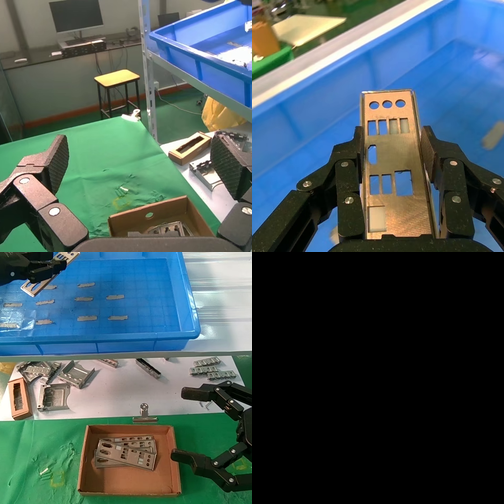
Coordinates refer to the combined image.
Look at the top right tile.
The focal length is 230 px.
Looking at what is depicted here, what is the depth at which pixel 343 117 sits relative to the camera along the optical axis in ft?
1.08

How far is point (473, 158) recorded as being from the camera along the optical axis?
256 millimetres

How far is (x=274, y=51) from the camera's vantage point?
1.58 meters

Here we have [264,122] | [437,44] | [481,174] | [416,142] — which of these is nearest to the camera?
[481,174]

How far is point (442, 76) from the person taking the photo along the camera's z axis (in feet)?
1.21

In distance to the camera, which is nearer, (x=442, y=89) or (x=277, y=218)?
(x=277, y=218)

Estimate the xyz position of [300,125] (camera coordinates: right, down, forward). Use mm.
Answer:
(-97, -1, 286)

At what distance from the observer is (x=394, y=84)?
369 millimetres

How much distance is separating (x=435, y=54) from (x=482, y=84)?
0.11 meters

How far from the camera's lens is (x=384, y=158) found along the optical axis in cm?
15.9

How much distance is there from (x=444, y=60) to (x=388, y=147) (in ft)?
0.94

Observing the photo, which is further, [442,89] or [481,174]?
[442,89]

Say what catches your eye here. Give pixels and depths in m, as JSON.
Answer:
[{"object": "plate", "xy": [393, 168], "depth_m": 0.155}]

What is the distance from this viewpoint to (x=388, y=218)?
137 millimetres

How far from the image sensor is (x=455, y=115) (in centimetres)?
30.5

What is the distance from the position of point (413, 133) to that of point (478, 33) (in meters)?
0.31

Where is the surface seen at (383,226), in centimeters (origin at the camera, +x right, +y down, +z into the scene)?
(0.4, 5.9, 13.4)

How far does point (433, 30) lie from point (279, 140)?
0.29m
